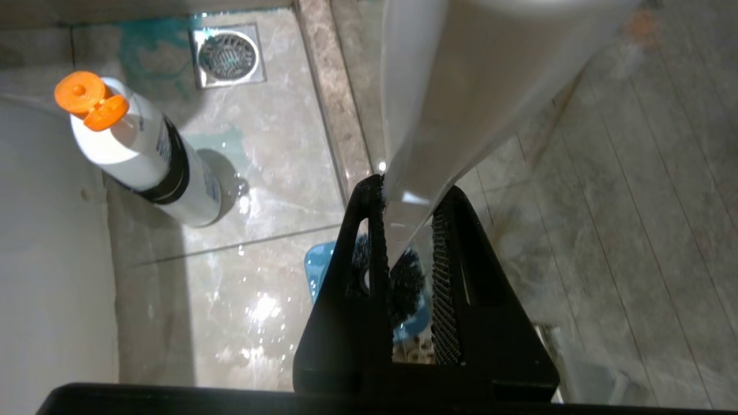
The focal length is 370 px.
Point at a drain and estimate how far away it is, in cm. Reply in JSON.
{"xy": [226, 56], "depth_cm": 55.9}
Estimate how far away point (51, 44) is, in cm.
51.9
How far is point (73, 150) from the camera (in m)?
0.444
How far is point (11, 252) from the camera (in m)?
0.316
